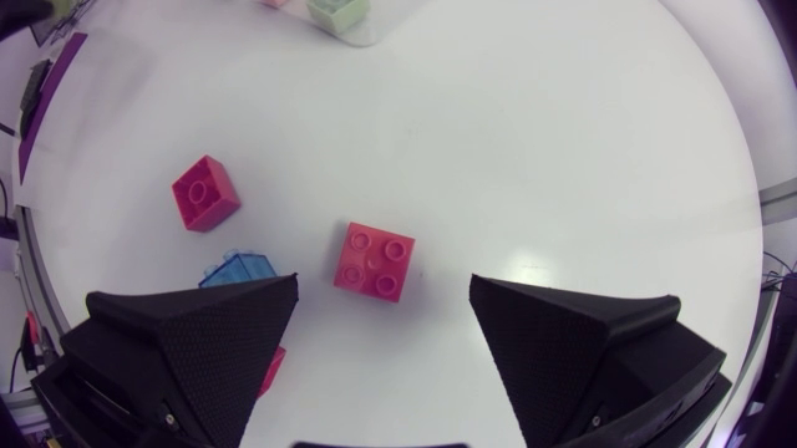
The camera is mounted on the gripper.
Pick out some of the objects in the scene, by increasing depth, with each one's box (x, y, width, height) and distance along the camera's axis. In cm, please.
- blue toy brick: [199, 253, 77, 34]; 11.8 cm
- red toy brick: [334, 223, 81, 79]; 12.8 cm
- red toy brick: [172, 156, 68, 75]; 13.4 cm
- red toy brick: [258, 346, 28, 52]; 13.4 cm

